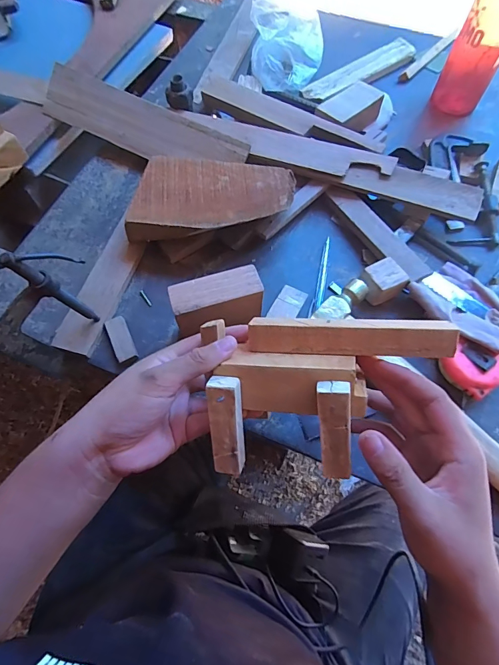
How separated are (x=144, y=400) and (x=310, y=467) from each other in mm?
882

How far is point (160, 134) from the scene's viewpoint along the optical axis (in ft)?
1.730

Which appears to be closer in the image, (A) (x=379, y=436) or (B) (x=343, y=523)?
(A) (x=379, y=436)

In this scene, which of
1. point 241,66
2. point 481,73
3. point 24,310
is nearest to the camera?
point 24,310

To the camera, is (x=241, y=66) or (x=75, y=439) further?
(x=241, y=66)

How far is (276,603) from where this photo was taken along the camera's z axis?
442 mm

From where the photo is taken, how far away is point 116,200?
527 millimetres

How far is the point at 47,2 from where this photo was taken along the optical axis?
755 millimetres

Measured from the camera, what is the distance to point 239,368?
0.277 metres

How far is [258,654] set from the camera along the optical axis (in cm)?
29.5

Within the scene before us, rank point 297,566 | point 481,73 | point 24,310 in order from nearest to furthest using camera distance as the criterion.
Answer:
1. point 24,310
2. point 297,566
3. point 481,73

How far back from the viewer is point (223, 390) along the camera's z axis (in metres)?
0.264

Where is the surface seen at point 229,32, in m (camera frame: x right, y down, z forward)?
(-0.035, -0.539, 0.674)

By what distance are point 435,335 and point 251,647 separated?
0.923 ft

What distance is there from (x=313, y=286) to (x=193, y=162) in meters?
0.219

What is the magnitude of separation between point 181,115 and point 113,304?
0.285 m

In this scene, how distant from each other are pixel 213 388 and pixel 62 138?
52.2cm

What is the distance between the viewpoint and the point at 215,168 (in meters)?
0.472

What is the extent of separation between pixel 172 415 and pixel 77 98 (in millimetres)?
507

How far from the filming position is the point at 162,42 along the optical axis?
687 millimetres

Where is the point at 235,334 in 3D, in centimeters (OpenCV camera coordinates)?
(-1.2, 0.1, 31.5)

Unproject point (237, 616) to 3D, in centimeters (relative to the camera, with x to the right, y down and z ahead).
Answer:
(-1.1, 25.7, 33.9)

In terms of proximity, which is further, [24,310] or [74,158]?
[74,158]
